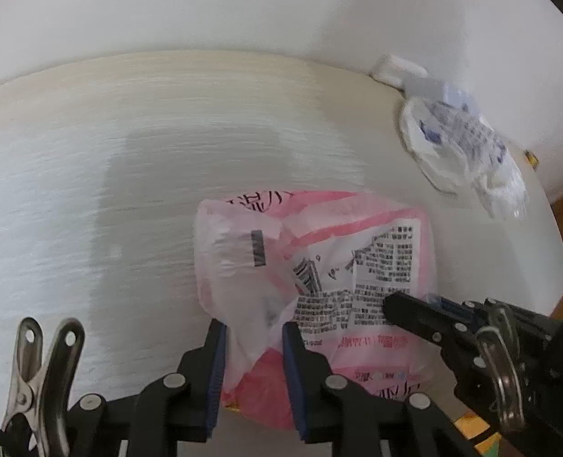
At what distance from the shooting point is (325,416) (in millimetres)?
65

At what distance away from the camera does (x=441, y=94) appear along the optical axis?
0.277 m

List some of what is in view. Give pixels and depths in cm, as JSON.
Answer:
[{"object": "pale round table", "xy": [81, 174], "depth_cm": 14.2}, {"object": "white bag", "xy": [457, 142], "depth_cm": 24.3}]

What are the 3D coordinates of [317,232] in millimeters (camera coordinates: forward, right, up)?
(147, 19, -2)

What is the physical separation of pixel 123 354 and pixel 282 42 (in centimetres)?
31.9

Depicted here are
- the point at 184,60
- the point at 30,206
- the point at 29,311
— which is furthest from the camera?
the point at 184,60

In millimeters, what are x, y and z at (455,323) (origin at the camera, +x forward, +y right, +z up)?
(116, 91, -45)

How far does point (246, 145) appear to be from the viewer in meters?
0.191

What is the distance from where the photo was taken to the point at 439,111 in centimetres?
26.4

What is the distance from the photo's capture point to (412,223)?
159mm

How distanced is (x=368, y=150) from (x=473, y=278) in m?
0.160

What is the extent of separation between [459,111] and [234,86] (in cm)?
26.5

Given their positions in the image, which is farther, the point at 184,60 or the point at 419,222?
the point at 184,60

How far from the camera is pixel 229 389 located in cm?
11.1

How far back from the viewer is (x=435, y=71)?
0.321m

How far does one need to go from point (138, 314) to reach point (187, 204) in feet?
0.228

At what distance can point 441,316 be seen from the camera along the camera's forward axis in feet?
0.409

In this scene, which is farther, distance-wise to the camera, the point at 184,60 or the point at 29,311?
the point at 184,60
